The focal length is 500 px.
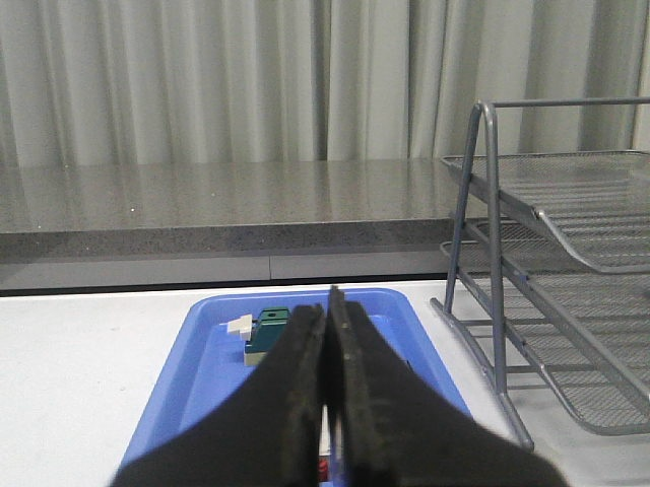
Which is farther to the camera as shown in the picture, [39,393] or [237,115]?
[237,115]

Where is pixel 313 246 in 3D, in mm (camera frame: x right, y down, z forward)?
(-19, 37, 731)

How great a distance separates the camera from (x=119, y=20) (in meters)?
1.22

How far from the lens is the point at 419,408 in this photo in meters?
0.07

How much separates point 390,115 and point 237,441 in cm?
127.2

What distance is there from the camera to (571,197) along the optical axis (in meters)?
0.56

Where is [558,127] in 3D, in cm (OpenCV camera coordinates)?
(62.1, -25.1, 134.3)

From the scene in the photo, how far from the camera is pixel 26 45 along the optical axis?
47.40 inches

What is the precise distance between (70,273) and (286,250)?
312mm

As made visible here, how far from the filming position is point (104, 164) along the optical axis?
1.31 metres

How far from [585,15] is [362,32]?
0.55 meters

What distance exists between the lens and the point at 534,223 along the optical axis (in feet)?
1.27

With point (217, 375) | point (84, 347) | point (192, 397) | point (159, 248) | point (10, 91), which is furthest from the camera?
point (10, 91)

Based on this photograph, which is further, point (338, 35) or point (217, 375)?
point (338, 35)

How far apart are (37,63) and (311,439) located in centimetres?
141.3

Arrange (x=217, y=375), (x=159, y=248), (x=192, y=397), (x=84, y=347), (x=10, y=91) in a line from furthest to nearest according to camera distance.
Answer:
(x=10, y=91)
(x=159, y=248)
(x=84, y=347)
(x=217, y=375)
(x=192, y=397)

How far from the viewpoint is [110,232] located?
2.310ft

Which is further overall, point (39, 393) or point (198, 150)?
point (198, 150)

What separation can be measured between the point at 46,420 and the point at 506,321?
0.42 meters

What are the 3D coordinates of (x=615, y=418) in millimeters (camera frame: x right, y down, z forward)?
(240, 163, 415)

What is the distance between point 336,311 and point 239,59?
1237 millimetres

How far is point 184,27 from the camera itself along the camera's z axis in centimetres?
122.2

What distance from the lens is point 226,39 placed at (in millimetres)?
1240
